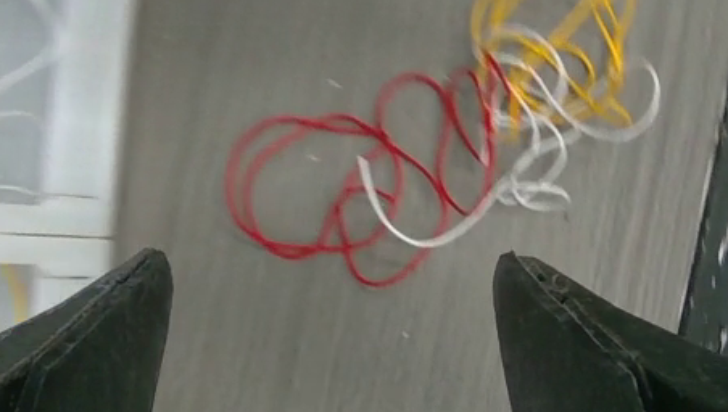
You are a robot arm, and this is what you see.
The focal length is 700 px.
Tell me how far into the scene the spot at pixel [94, 227] sits, measured from the camera. A rough figure will do. Answer: ~275 mm
Which one is more in the foreground, the spot at pixel [91, 330] or the spot at pixel [540, 10]? Answer: The spot at pixel [91, 330]
Give me the depth of the spot at pixel [171, 218]. A rough figure will do. Answer: ~311 mm
Calculate the distance from the spot at pixel [91, 330] to the spot at pixel [301, 296]. A rough figure will do. Answer: ~211 mm
Depth of the spot at pixel [301, 296] from the viewer? A rough figure will do. Answer: ~310 mm
Estimate the distance from the camera to the spot at pixel [111, 232]. A rough figure will do. Answer: ~284 mm
